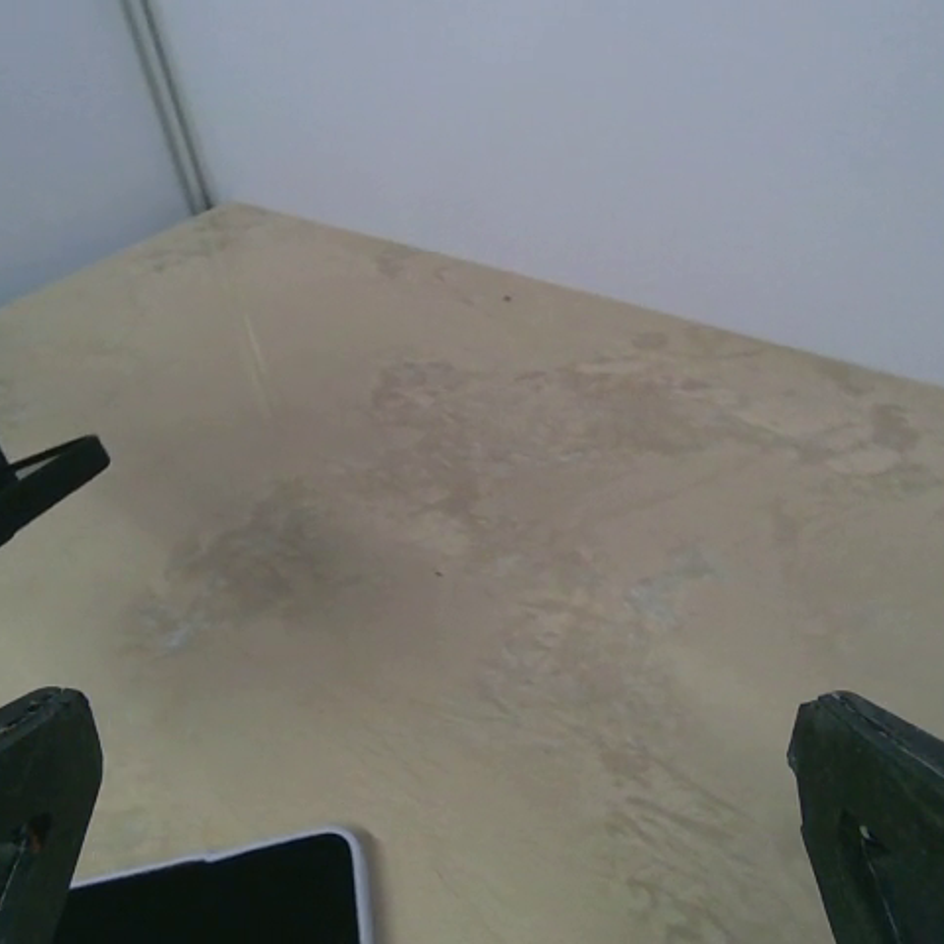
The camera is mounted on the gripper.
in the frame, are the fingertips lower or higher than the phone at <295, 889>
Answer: The fingertips are higher in the frame.
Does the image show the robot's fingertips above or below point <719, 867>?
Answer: The robot's fingertips appear above point <719, 867> in the image.
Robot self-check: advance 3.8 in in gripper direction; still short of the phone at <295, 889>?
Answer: yes
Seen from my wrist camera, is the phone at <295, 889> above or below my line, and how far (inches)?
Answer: The gripper's vertical error to the phone at <295, 889>, expressed in its own frame, is 8.1 in down.
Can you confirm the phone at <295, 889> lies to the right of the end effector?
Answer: no
